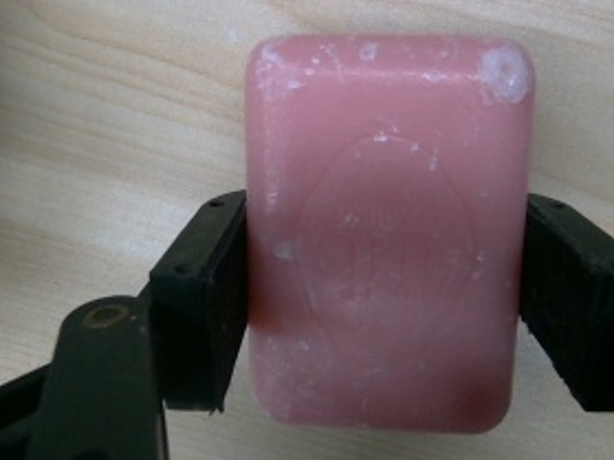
The width of the pink soap bar located at (390, 115) is 0.046 meters.
